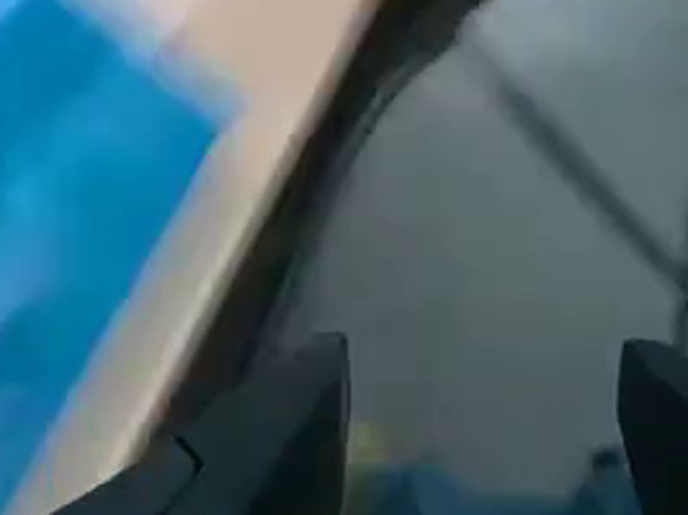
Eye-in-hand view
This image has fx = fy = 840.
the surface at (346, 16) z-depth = 0.306m
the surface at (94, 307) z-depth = 0.227m
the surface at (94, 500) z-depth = 0.066m
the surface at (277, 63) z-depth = 0.283m
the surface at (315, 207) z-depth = 0.283m
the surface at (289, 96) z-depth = 0.284m
